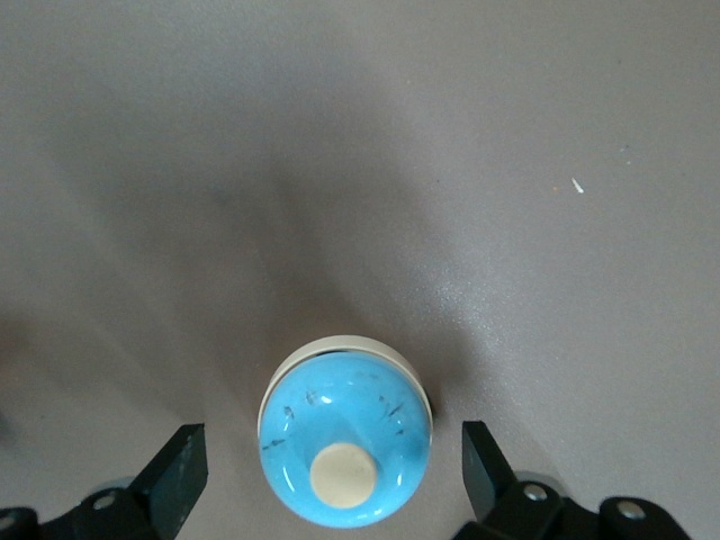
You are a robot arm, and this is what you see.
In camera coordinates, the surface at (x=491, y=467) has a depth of 11.8cm.
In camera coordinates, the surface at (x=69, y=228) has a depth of 15.5cm.
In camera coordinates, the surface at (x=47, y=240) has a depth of 15.5cm.
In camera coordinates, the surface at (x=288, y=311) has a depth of 16.0cm.
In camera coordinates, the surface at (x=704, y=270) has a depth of 16.0cm.
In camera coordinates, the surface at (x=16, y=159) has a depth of 15.2cm.
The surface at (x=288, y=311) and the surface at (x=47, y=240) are 9.0cm apart.
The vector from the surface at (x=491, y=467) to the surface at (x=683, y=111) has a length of 14.1cm.
